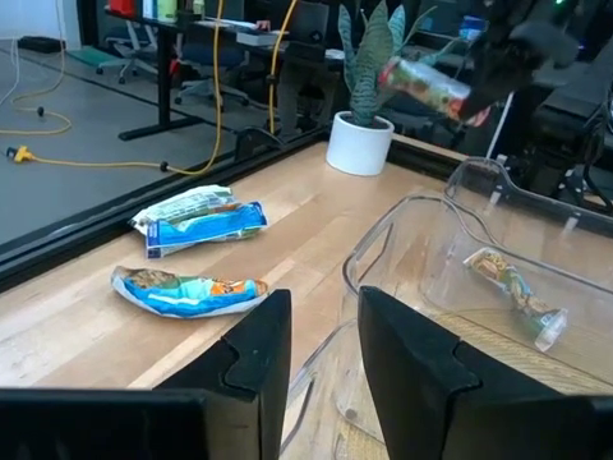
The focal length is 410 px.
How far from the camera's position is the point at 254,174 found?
23.76 inches

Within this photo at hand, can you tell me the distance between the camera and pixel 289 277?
40.7 cm

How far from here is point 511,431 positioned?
0.154 ft

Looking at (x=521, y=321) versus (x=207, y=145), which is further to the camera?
(x=207, y=145)

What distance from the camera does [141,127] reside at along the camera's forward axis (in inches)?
123.18

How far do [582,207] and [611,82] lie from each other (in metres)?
0.18

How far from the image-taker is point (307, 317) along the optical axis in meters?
0.36

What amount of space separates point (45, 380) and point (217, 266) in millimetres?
178

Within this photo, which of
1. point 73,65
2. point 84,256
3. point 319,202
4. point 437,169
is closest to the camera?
point 84,256

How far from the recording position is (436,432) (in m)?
0.06

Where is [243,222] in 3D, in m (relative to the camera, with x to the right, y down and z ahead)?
(-0.068, -0.007, 0.438)

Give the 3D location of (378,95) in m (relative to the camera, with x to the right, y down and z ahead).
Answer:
(0.107, -0.202, 0.629)

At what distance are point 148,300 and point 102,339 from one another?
44mm

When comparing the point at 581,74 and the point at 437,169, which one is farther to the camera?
the point at 437,169

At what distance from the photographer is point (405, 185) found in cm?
65.7

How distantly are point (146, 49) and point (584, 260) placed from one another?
185.90 inches

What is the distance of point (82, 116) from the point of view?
3114 millimetres

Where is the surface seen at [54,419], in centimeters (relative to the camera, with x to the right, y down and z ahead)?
(-2.2, 1.6, 3.4)

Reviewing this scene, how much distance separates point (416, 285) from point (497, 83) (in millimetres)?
236

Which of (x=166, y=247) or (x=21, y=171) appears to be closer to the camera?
(x=166, y=247)

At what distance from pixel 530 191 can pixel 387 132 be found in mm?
238

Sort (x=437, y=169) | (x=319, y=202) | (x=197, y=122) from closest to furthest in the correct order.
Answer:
1. (x=319, y=202)
2. (x=437, y=169)
3. (x=197, y=122)

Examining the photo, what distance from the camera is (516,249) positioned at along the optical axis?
54.4 centimetres
